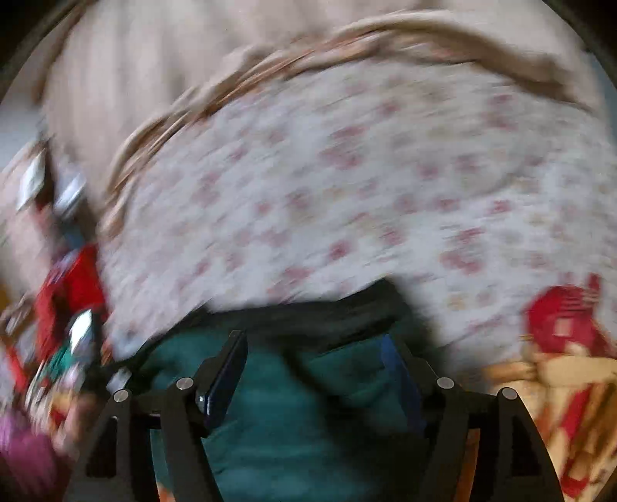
<question>Compare the spot at pixel column 147, row 316 with the spot at pixel column 461, row 297: which one is closer to the camera?</question>
<answer>spot at pixel column 461, row 297</answer>
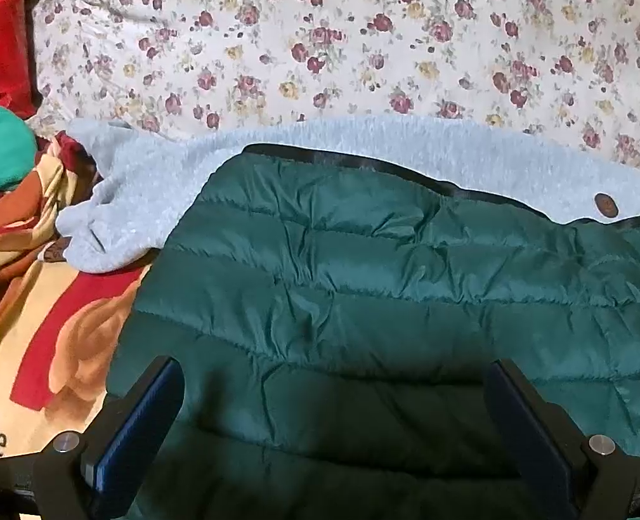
<question>Compare the spot at pixel column 625, row 388 with the spot at pixel column 467, row 85: which one is closer to the camera?</question>
<answer>spot at pixel column 625, row 388</answer>
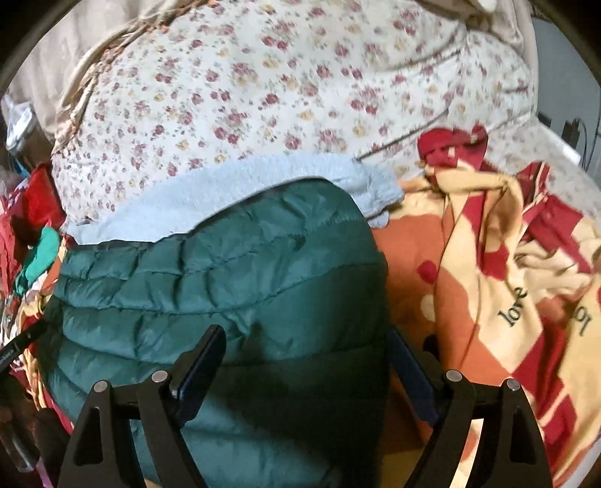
<question>Compare the spot at pixel column 474, row 238 with the spot at pixel column 311, row 111: which one is closer to the camera?</question>
<answer>spot at pixel column 474, row 238</answer>
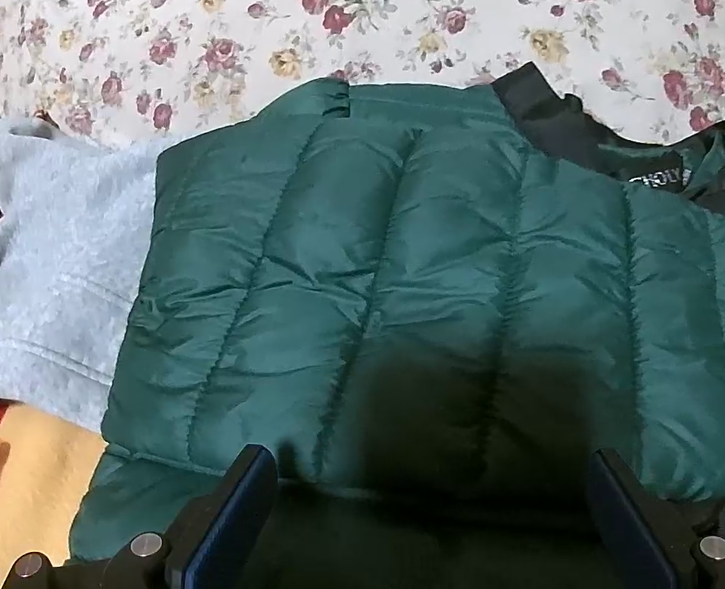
<question>Compare the spot at pixel column 70, row 210 with the spot at pixel column 533, row 432: which one is closer to the camera?</question>
<answer>spot at pixel column 533, row 432</answer>
